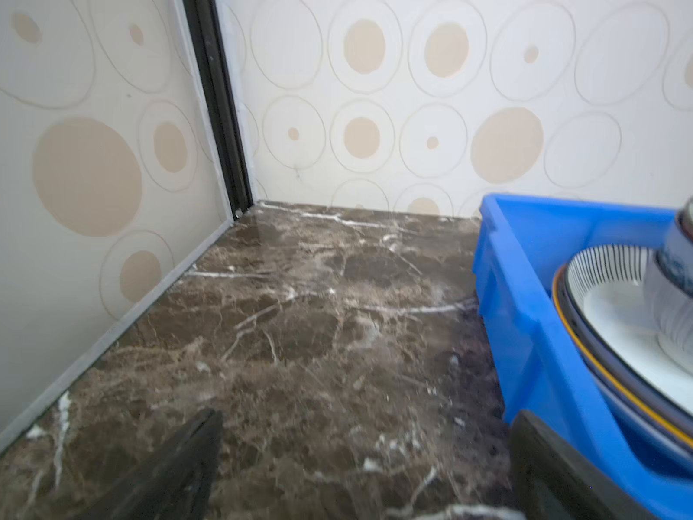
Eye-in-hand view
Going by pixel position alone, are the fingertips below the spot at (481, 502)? no
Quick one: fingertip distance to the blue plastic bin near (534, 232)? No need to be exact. 27 centimeters
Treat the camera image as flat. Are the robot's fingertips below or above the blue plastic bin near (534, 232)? below
